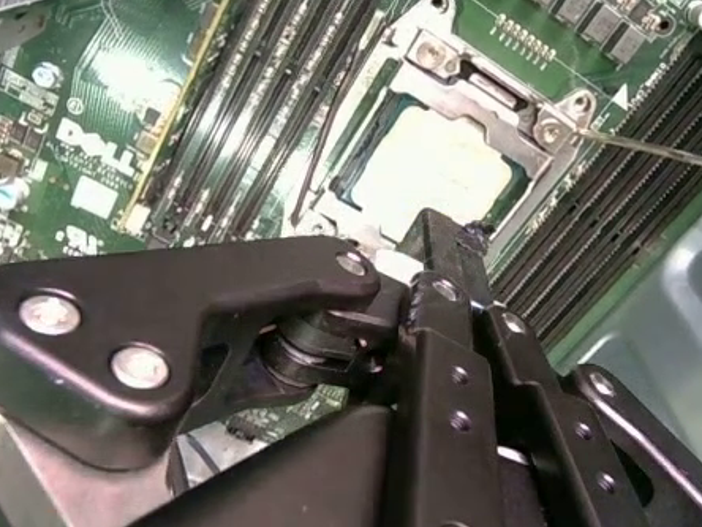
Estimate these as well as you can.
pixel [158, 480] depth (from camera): 7.0 centimeters
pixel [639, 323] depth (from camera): 22.1 centimeters
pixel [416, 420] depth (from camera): 7.8 centimeters
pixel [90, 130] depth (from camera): 21.3 centimeters
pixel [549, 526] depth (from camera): 8.0 centimeters
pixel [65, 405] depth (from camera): 6.5 centimeters
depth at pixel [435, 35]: 18.9 centimeters
